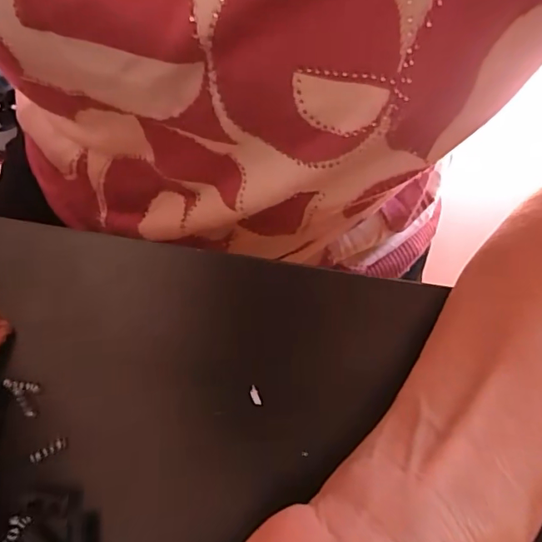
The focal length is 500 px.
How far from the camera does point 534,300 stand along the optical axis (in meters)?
0.170

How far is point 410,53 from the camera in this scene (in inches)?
6.71

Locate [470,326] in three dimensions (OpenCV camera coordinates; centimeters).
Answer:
(7.3, 2.0, 18.2)

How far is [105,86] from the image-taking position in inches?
8.63

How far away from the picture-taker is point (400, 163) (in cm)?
23.5

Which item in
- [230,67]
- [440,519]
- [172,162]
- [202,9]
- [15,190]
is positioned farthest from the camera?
[15,190]

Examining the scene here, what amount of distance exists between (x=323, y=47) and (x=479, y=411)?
13.3 centimetres

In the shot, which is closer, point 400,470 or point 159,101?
point 400,470

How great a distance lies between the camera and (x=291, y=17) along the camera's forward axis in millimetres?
169

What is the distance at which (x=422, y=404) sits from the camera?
0.169 metres

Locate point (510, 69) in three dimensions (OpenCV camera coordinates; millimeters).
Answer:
(89, -75, 184)

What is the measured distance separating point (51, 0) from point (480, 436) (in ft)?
0.689

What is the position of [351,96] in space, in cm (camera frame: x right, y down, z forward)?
(3.1, -6.6, 18.7)

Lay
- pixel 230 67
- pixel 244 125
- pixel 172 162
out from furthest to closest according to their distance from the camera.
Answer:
pixel 172 162 → pixel 244 125 → pixel 230 67

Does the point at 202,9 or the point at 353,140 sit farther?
the point at 353,140

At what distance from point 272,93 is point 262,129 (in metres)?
0.021

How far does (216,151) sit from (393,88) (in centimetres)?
9.9

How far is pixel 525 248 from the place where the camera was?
0.610ft

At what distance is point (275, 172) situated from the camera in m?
0.247

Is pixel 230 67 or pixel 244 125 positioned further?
pixel 244 125

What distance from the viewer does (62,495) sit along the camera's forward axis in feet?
0.644

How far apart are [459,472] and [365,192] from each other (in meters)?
0.149

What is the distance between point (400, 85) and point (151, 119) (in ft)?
0.384
